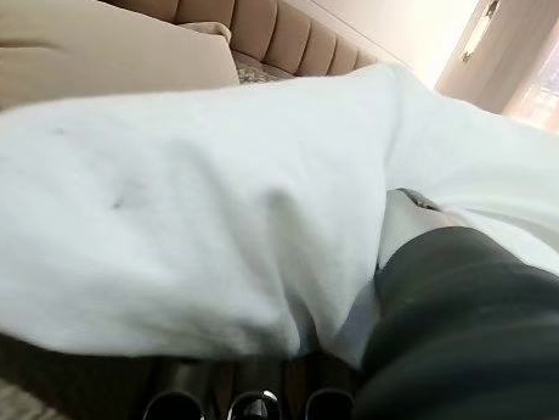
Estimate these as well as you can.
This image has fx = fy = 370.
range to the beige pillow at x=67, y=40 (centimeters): 73
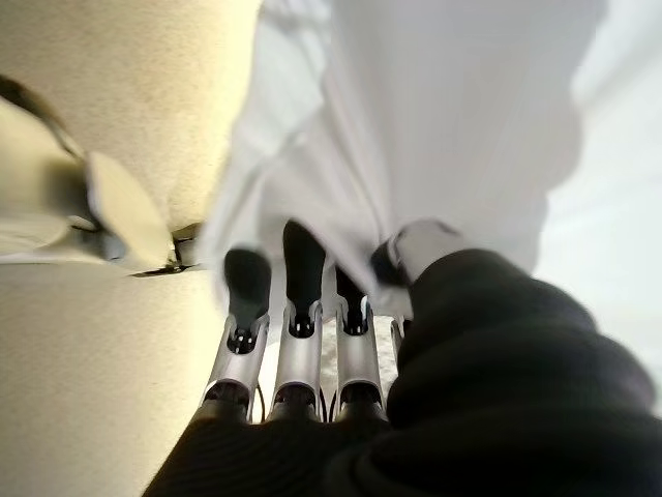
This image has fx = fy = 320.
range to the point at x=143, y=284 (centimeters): 40
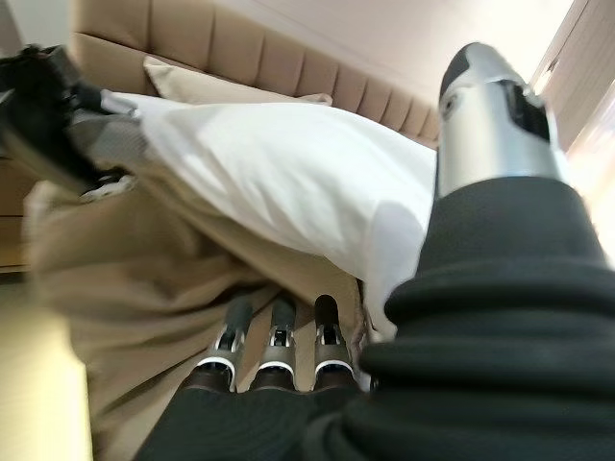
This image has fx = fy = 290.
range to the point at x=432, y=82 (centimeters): 165
